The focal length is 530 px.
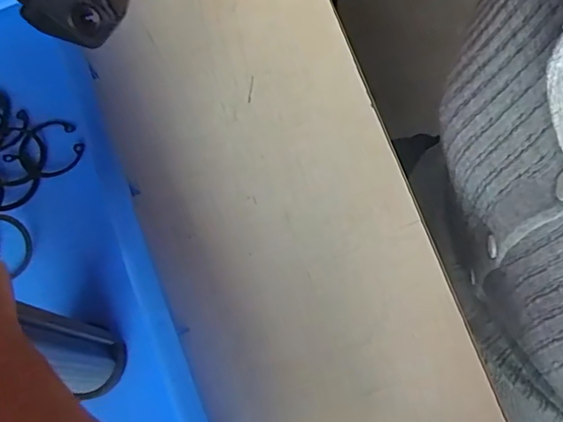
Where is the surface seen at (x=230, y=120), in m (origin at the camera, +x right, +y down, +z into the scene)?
(-0.030, -0.053, 0.309)

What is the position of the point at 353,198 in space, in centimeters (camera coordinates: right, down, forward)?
(4.0, -0.7, 29.2)

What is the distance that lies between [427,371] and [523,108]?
13.1cm

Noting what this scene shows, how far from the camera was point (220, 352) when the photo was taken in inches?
10.33

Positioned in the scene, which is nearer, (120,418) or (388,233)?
(120,418)

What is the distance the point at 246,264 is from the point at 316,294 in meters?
0.04

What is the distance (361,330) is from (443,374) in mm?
45

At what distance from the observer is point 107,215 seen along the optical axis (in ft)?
0.94

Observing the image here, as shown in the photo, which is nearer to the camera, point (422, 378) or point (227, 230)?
point (422, 378)

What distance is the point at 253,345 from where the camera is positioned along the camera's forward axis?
0.870ft

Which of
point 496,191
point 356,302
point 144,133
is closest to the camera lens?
point 496,191

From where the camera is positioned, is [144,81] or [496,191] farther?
[144,81]

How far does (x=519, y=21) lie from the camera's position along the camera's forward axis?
21.6cm

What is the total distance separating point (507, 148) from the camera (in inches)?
9.17

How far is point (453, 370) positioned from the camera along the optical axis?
0.26m

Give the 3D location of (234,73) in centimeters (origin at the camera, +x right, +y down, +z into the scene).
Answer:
(-2.8, -8.3, 31.9)

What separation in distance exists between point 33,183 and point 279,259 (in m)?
0.14

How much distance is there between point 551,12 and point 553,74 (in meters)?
0.06

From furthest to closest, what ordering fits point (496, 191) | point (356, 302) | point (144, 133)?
point (144, 133) → point (356, 302) → point (496, 191)

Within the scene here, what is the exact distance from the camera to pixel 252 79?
31.6 centimetres

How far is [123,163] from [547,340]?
0.747 feet

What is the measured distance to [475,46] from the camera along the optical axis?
9.73 inches

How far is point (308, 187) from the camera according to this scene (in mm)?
295
